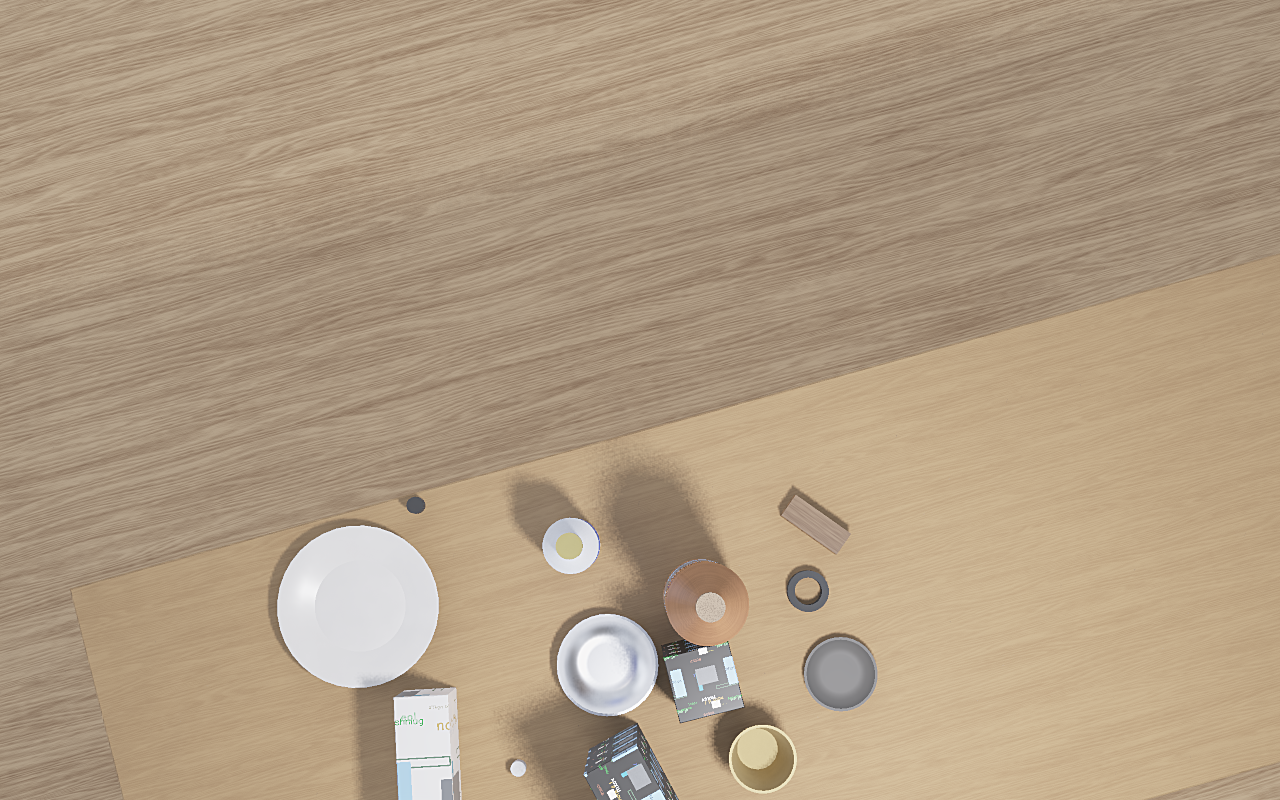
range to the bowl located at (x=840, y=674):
2.12 m.
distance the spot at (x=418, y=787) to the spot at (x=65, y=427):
1.36 m.
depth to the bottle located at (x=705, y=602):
1.82 m.
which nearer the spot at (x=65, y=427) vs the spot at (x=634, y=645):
The spot at (x=634, y=645).
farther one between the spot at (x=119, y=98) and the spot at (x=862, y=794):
The spot at (x=119, y=98).
